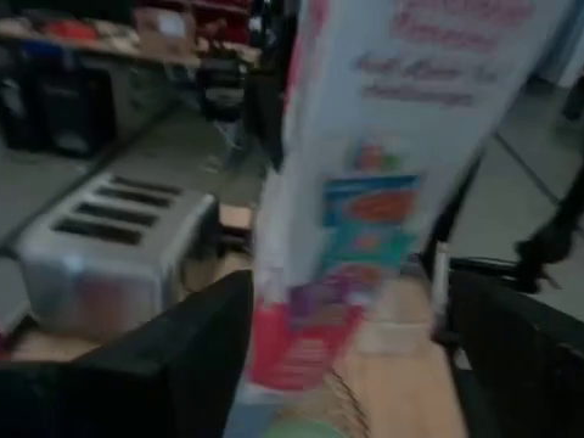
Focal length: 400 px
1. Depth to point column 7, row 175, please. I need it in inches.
108.0 inches
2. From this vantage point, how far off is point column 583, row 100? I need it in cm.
498.9 centimetres
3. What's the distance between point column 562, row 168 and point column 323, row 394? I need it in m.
4.630 metres
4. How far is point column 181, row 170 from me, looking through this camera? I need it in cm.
307.9 centimetres
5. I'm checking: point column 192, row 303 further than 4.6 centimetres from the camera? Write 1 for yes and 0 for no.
1
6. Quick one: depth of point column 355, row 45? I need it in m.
0.116 metres
